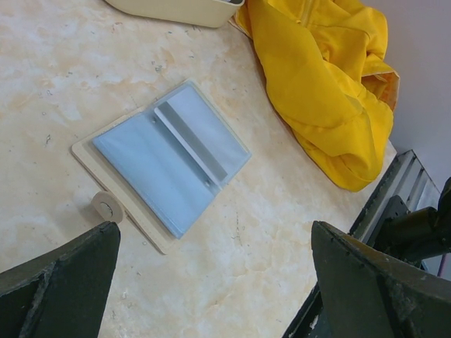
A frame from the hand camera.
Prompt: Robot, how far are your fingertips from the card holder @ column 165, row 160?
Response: around 5.3 inches

